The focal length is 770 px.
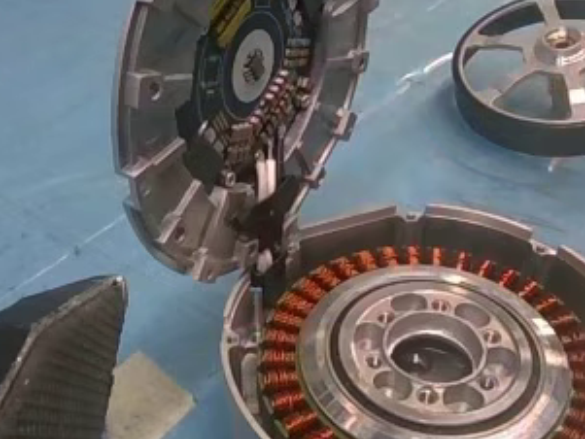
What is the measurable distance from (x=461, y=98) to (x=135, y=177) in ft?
0.644

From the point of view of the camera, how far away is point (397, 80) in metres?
0.336

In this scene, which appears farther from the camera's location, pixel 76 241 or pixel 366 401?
pixel 76 241

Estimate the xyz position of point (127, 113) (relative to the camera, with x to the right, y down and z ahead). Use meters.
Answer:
(-0.029, -0.019, 0.136)

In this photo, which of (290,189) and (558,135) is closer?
(290,189)

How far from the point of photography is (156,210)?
152 millimetres

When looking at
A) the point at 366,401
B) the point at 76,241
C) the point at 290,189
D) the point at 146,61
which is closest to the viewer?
the point at 146,61

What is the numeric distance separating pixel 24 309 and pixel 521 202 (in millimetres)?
215

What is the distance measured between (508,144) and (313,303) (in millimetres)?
139

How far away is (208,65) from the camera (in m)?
0.153

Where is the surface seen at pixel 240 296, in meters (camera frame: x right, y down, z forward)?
(-0.012, 0.018, 0.183)

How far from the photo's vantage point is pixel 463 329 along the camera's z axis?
17.5cm

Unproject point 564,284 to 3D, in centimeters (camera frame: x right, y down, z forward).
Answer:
(6.9, 1.7, 19.1)

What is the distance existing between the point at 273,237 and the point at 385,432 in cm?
5.5

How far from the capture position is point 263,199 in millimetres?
179

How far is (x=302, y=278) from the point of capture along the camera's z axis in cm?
19.4

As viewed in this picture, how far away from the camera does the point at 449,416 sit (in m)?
0.157

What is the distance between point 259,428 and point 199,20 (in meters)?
0.081

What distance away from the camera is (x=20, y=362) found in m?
0.073

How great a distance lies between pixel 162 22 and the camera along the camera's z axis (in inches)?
5.27

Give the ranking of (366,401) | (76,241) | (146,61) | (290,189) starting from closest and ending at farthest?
1. (146,61)
2. (366,401)
3. (290,189)
4. (76,241)

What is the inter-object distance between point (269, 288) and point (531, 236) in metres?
0.069

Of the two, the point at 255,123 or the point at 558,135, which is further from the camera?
the point at 558,135
